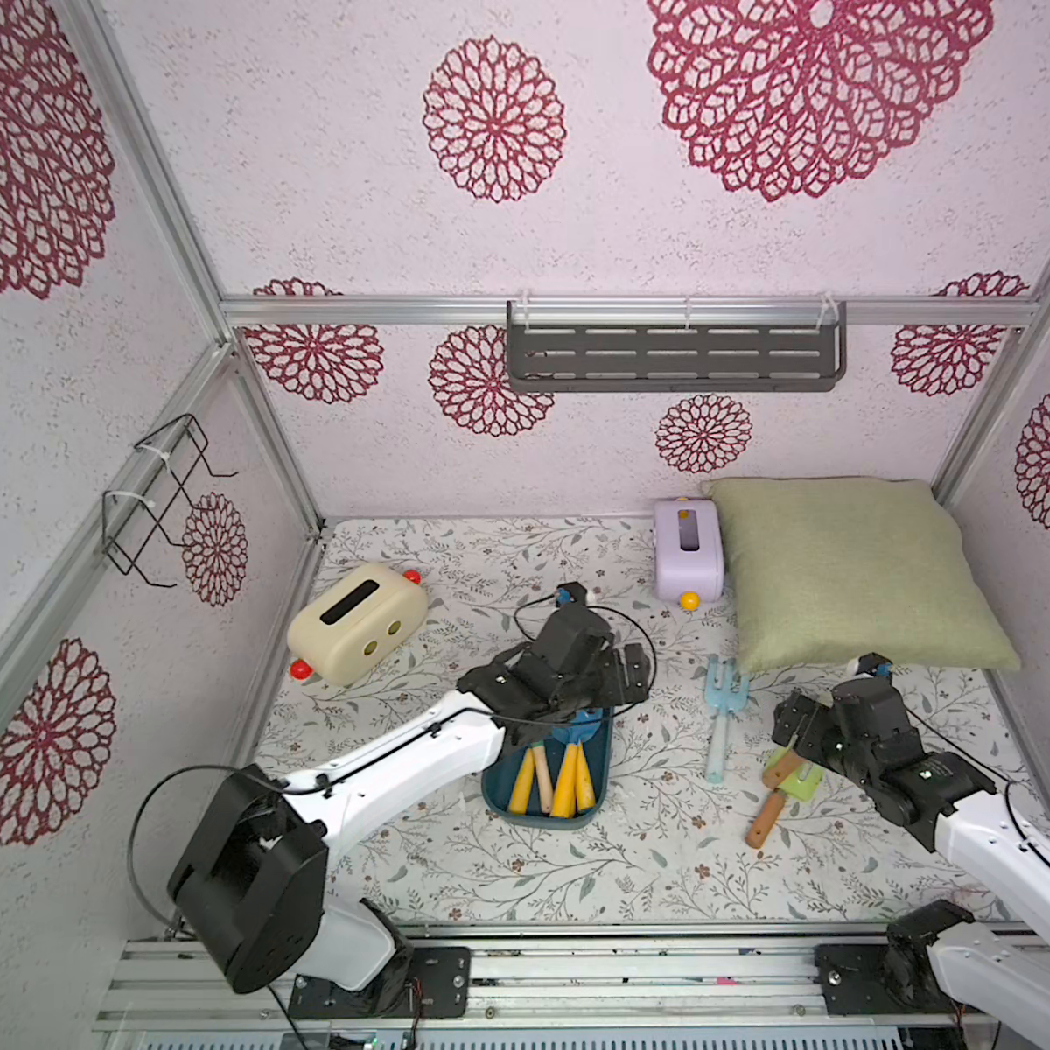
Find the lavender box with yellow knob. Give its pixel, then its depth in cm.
(689, 553), 106.6 cm
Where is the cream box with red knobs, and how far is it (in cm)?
(353, 626), 96.7 cm
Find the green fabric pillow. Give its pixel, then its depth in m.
(875, 569), 0.990 m
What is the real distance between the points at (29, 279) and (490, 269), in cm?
51.7
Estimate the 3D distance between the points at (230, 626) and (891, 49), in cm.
115.4
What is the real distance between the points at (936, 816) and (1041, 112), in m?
0.84
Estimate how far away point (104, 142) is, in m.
0.75
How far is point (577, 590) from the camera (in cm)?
76.4
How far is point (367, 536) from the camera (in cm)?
122.2
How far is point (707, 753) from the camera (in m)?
0.93
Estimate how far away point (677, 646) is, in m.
1.06
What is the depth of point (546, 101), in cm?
76.9
